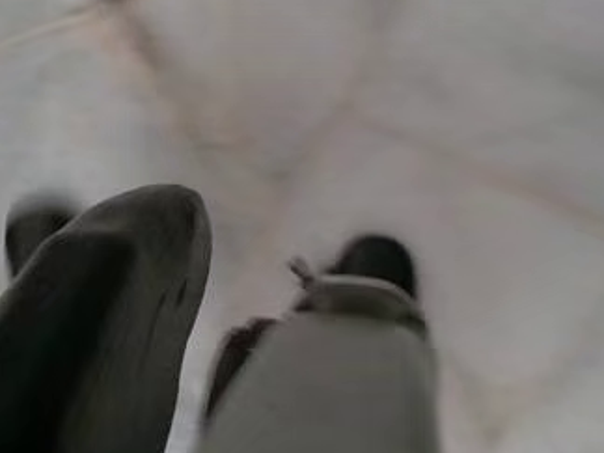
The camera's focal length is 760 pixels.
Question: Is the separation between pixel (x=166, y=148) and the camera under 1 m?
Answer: Yes

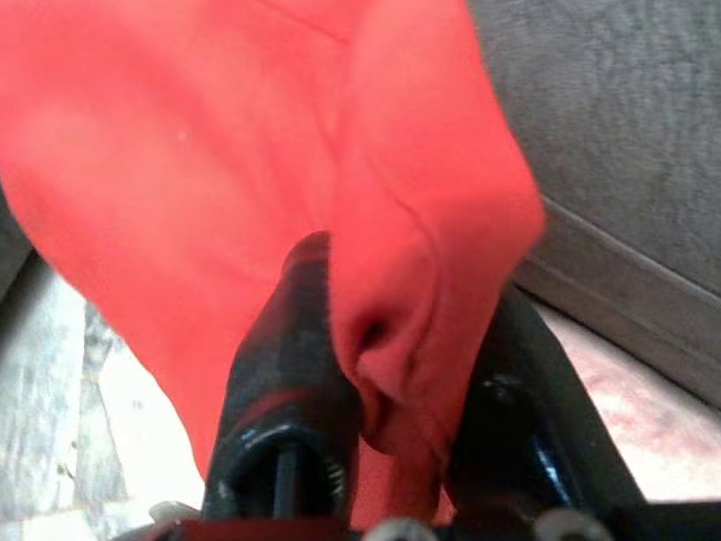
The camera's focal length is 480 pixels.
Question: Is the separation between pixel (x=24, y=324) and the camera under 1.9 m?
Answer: Yes

